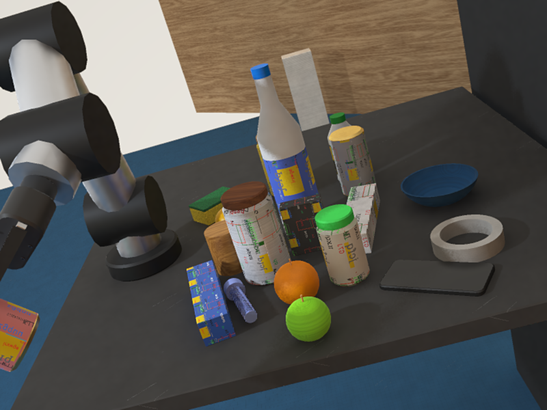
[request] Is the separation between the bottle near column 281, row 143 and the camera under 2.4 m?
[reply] yes
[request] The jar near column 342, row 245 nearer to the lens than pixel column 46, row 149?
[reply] no
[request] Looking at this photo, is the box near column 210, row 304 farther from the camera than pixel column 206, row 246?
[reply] no
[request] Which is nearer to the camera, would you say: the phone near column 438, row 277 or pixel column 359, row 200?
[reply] the phone near column 438, row 277
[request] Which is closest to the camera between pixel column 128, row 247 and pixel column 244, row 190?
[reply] pixel column 244, row 190
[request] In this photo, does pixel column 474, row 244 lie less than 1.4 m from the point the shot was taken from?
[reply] yes
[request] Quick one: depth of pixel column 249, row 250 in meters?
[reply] 0.992 m
